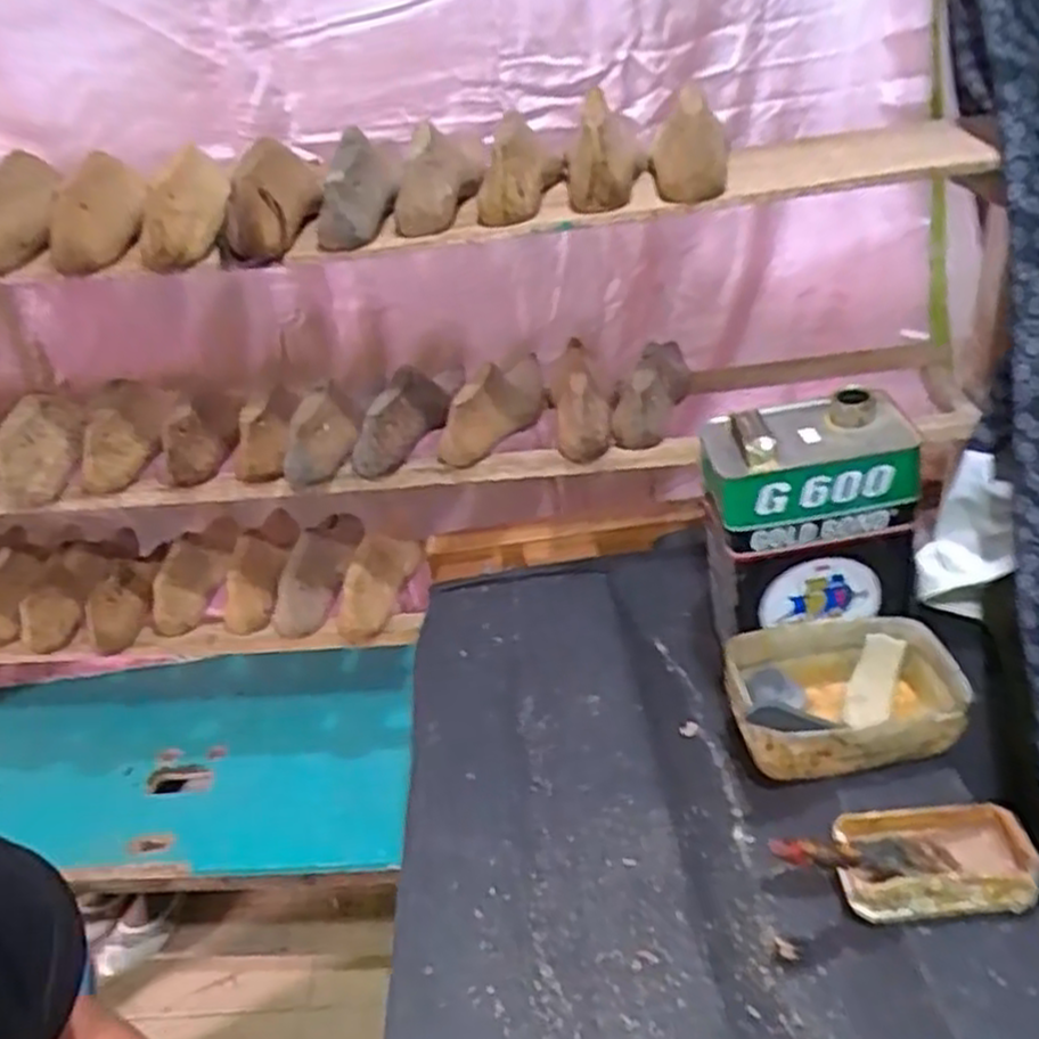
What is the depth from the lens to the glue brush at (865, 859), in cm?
60.2
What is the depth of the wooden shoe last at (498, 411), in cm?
93.5
